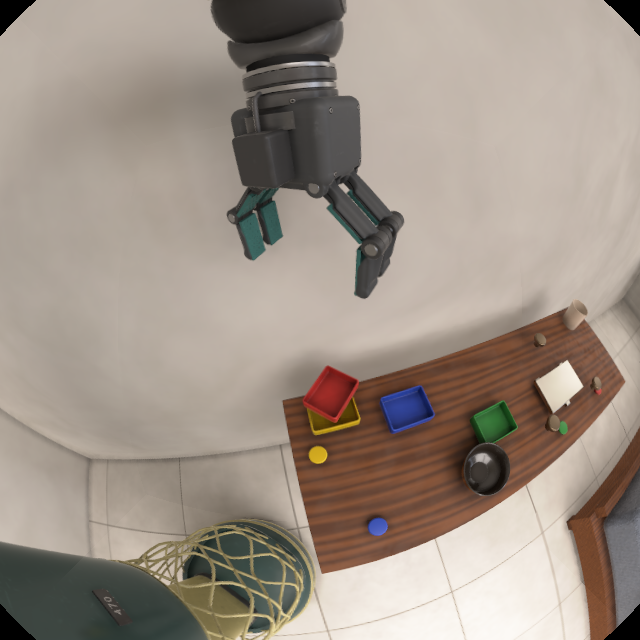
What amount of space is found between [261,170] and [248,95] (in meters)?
0.057

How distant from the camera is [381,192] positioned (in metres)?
0.367

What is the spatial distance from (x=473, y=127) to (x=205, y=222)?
0.463 m

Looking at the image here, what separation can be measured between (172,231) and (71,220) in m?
0.187

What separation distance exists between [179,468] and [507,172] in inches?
69.61

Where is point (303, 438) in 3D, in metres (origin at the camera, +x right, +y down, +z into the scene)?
(-0.034, 0.241, 0.485)

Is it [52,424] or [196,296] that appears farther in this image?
[52,424]

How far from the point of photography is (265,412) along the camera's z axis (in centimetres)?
86.5

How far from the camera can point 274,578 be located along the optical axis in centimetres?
62.0

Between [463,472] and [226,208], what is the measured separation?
599mm

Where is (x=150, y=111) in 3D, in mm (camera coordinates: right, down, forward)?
(-210, -259, 195)

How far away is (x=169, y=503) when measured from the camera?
0.969m

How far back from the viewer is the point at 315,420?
507 mm

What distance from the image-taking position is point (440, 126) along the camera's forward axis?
0.289 metres

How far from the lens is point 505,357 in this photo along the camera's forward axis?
0.560 meters

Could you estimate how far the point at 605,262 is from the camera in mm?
765

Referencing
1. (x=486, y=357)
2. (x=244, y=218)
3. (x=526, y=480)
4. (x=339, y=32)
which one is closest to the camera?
(x=339, y=32)

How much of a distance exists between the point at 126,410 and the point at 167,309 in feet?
1.831

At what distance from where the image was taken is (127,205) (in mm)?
275

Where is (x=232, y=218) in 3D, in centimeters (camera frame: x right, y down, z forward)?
(-8.2, -9.5, 21.9)

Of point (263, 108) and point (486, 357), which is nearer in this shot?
point (263, 108)

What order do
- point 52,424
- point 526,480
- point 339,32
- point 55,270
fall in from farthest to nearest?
1. point 52,424
2. point 526,480
3. point 55,270
4. point 339,32

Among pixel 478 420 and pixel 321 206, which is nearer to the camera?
pixel 321 206
